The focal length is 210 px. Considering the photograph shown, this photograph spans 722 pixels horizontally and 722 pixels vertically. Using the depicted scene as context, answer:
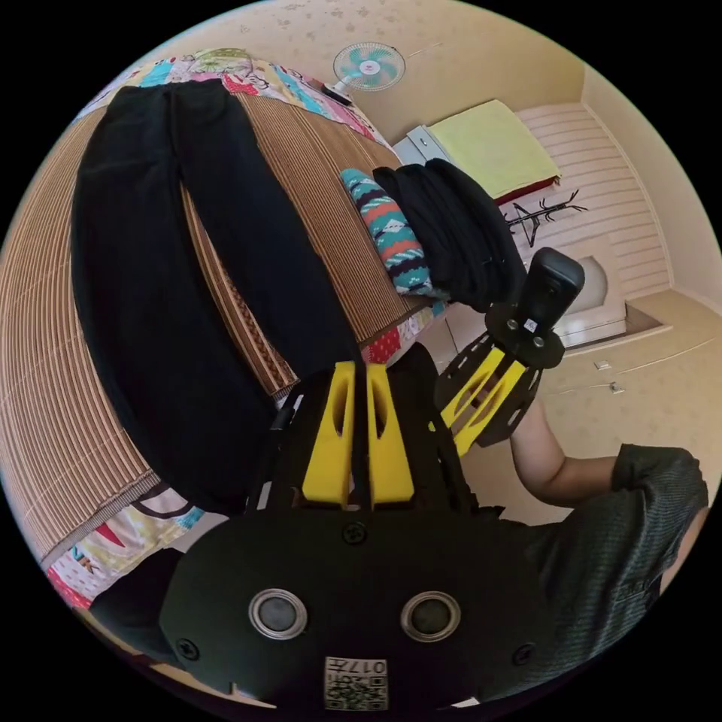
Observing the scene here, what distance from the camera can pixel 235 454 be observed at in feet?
0.646

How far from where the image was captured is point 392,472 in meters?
0.068

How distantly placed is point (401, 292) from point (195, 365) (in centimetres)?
47.8

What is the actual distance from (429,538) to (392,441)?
0.039m

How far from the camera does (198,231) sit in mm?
181

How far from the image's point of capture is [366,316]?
41.4cm

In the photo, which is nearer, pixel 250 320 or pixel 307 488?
pixel 307 488

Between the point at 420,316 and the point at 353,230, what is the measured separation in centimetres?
30.7

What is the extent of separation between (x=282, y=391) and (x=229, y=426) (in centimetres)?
7.4

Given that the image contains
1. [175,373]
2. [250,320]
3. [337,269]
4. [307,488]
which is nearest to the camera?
[307,488]

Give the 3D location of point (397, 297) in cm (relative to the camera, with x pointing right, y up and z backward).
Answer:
(8.5, 18.7, -52.8)

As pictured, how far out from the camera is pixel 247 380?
0.211 metres

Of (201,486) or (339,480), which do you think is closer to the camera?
(339,480)

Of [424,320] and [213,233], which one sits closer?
[213,233]

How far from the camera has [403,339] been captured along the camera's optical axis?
0.526m

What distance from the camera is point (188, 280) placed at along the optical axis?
169 millimetres

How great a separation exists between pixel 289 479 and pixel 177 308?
218 mm

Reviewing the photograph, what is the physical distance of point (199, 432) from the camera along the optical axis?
172mm

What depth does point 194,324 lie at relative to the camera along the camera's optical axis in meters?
0.175

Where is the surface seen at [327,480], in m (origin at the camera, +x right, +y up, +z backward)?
(-0.012, -0.037, -0.065)

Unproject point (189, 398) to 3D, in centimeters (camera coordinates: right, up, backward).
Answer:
(-17.5, -2.8, -16.8)

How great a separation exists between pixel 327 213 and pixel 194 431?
1.548ft

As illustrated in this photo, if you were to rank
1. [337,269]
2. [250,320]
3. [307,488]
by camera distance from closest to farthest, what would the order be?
[307,488] → [250,320] → [337,269]
